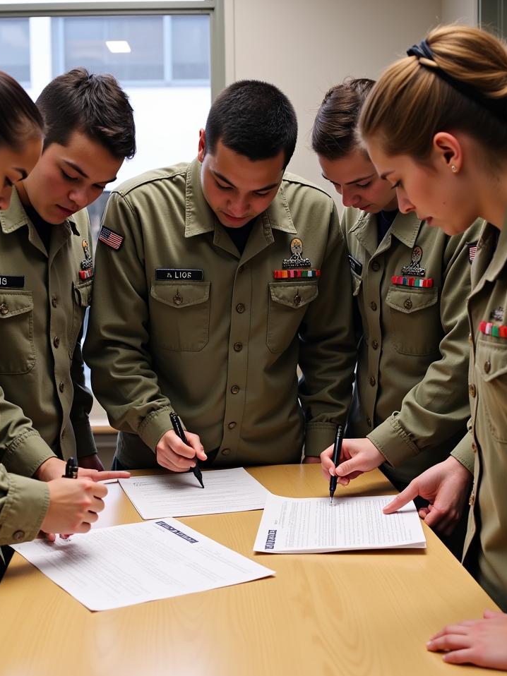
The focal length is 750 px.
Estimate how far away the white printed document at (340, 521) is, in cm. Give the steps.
Opposite edges: (258, 526), (422, 526)
Physical size ≈ 31.0 cm
Size in the image = 422 - 258 = 164 px
Depth = focal length × physical size / size in the image = 750 × 31.0 / 164 = 141.8 cm
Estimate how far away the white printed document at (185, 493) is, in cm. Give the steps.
Opposite edges: (128, 499), (264, 488)
Physical size ≈ 29.7 cm
Size in the image = √((264 - 128)² + (499 - 488)²) = 136 px
Depth = focal length × physical size / size in the image = 750 × 29.7 / 136 = 163.8 cm
